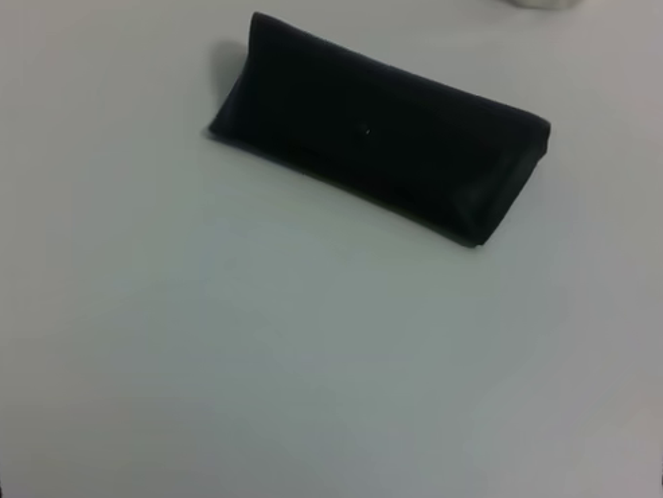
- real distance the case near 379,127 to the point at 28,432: 0.21 meters
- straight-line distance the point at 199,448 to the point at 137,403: 0.03 meters
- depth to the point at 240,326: 0.36 meters
